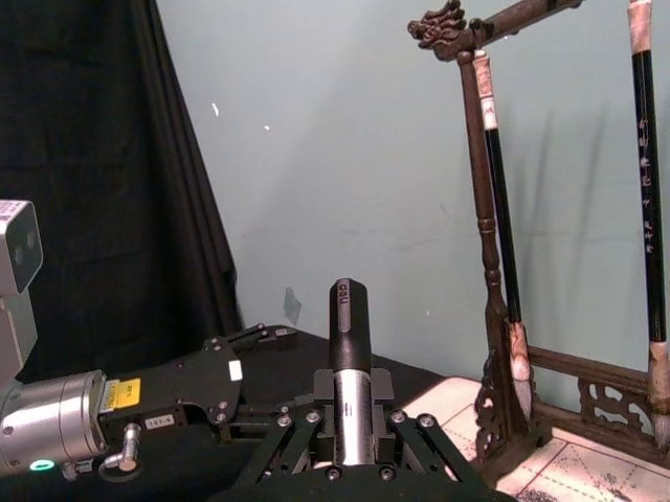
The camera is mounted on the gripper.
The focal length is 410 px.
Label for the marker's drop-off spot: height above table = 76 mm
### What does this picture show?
It shows a robot gripper holding a marker near a carved wooden rack of hanging calligraphy brushes, with another robot arm alongside.

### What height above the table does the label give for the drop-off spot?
76 mm

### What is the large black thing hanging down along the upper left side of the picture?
It is a black curtain or cloth.

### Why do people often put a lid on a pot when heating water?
A lid traps heat and steam so the water boils sooner.

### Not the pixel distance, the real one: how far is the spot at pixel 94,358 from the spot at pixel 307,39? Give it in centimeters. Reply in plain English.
~69.8cm

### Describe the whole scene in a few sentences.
A robot gripper at the bottom centre holds a black and silver pen-like marker upright, with another robot arm to the left. On the right, calligraphy brushes hang from a carved dark wooden rack over a sheet with grid lines. Behind them are a pale wall and a black curtain.

